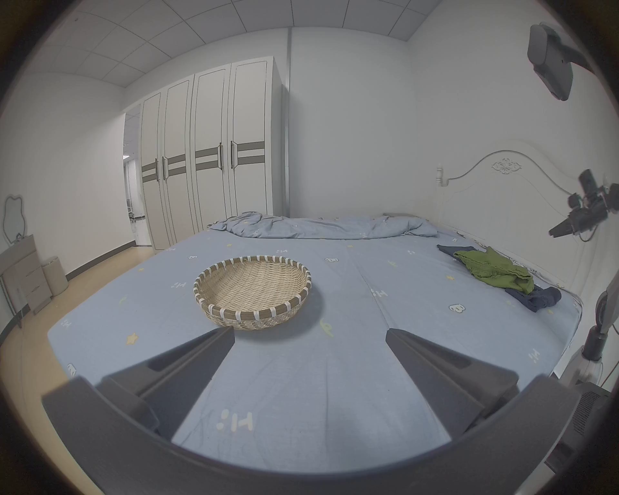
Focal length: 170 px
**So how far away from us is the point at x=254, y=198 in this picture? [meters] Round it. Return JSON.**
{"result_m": 1.37}

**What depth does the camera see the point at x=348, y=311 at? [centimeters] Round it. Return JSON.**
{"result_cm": 38}

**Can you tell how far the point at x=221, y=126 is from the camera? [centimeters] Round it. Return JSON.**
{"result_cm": 113}

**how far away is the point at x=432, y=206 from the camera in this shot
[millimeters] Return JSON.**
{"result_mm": 1391}

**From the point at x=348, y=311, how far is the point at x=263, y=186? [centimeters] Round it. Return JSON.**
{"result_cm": 127}

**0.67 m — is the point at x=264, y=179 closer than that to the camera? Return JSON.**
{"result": false}

